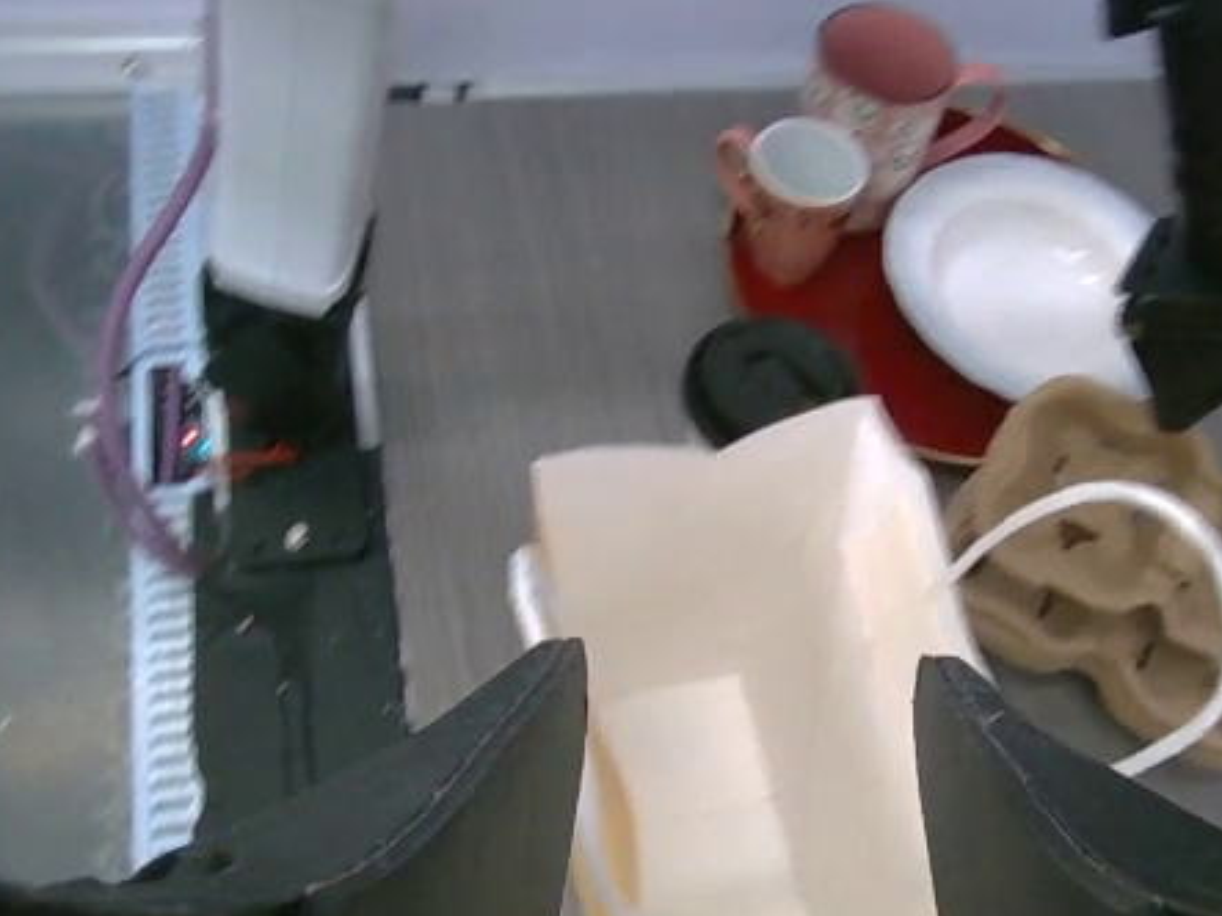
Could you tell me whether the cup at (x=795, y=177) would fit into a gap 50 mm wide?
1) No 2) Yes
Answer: 1
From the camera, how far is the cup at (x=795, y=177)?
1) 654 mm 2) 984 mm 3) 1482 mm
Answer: 1
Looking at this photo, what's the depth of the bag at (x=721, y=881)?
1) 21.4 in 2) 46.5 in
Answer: 1
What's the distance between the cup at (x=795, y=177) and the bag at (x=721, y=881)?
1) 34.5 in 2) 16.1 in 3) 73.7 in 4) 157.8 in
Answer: 2
